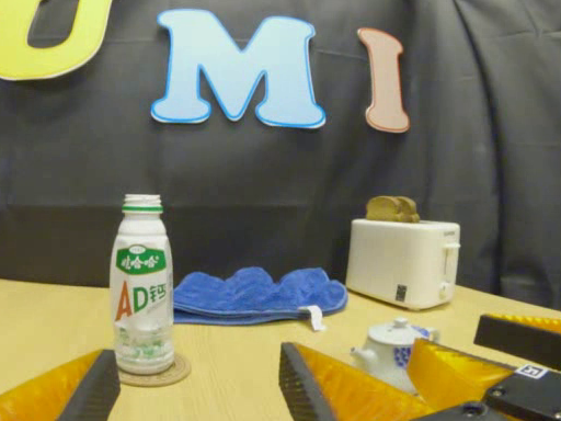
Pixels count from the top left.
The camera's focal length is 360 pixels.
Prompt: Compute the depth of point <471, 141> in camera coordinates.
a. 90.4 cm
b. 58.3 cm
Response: a.

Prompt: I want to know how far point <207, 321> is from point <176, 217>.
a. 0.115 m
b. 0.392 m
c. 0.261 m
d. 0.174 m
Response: c.

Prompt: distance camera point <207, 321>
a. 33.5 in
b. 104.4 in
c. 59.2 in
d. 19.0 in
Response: d.

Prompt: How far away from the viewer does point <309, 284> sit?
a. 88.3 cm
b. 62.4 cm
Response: b.

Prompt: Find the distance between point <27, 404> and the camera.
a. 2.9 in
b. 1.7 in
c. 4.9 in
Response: a.

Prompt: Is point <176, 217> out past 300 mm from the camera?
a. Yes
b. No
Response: a.

